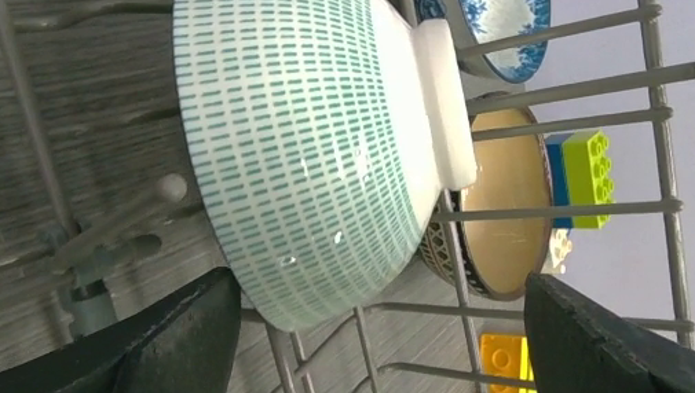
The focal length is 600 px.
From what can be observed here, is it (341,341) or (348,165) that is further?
(341,341)

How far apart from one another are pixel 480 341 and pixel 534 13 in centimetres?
21.9

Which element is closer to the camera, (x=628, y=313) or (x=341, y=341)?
(x=341, y=341)

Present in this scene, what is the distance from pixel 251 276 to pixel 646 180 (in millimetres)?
421

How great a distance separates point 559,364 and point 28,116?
0.524ft

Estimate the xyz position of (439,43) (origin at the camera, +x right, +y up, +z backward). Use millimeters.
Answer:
(24, 39, -153)

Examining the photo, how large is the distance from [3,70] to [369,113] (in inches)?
4.94

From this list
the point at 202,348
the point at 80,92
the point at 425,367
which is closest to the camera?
the point at 202,348

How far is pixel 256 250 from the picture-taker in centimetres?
13.3

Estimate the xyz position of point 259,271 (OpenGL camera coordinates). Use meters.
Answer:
(-0.020, -0.017, -0.136)

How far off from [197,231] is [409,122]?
0.404 feet

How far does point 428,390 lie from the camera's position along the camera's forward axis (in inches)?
13.93

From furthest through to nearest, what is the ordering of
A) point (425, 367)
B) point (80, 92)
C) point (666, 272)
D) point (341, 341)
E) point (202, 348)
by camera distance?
point (666, 272)
point (425, 367)
point (341, 341)
point (80, 92)
point (202, 348)

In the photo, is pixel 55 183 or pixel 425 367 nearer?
pixel 55 183

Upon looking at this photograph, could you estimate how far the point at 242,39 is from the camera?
0.129m

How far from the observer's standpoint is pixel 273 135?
0.127 m

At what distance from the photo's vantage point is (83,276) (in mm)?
167

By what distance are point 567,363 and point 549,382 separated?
1.5cm

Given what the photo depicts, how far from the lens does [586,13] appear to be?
447 mm

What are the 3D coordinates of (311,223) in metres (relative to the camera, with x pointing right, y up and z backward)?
(-0.008, -0.006, -0.133)

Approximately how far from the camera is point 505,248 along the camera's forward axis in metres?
0.329

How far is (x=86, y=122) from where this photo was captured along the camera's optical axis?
209 mm

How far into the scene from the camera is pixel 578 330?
4.06 inches
